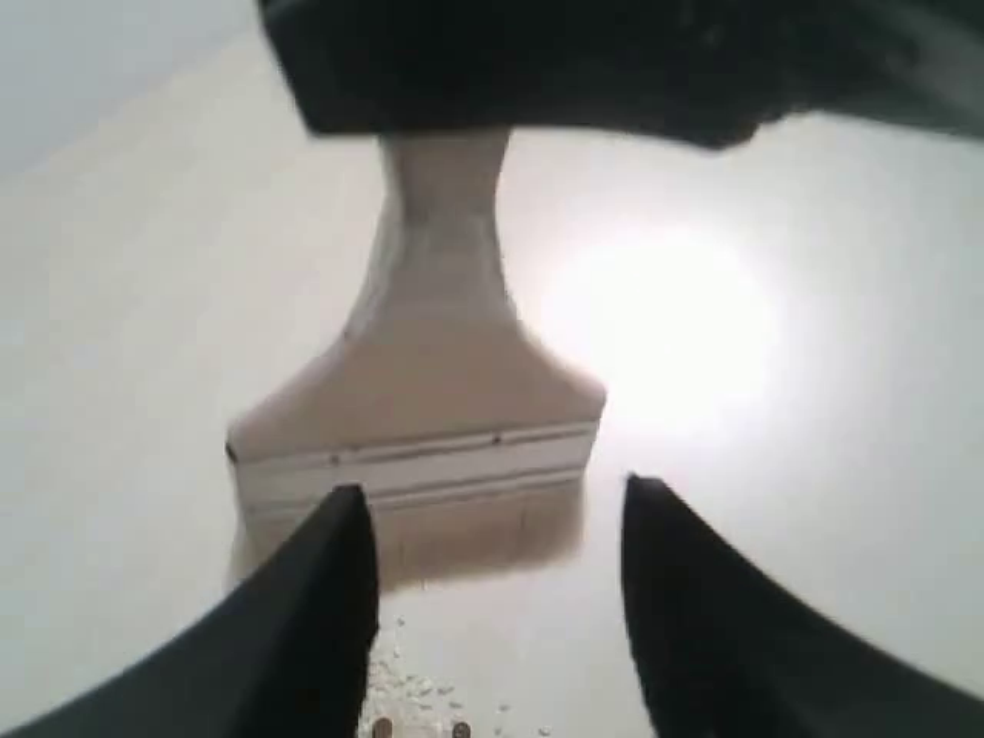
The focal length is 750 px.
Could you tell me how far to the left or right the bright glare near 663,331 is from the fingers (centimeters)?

right: 10.3 cm

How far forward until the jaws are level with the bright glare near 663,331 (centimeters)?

32.8 cm

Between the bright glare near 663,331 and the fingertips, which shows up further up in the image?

the bright glare near 663,331

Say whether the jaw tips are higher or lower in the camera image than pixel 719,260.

lower

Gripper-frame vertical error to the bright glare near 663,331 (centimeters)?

down: 8.7 cm

